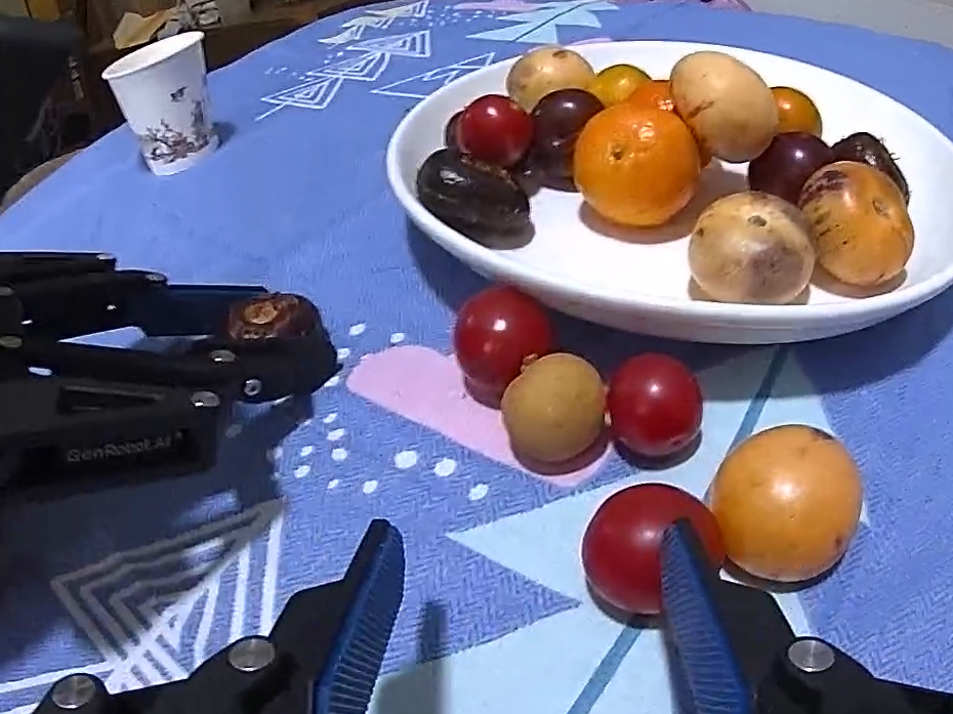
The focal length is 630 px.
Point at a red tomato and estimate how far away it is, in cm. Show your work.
Position in the image: (634, 543)
Opposite edges: (591, 592), (699, 500)
Size in pixels = √((699 - 591)² + (592 - 500)²) = 142 px
Real size ≈ 3.2 cm
Depth = focal length · real size / size in pixels = 630 · 3.2 / 142 = 14.2 cm
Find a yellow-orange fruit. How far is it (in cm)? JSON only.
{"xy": [785, 502], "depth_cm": 13.2}
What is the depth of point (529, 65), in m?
0.291
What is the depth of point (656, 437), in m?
0.162
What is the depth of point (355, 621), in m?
0.083
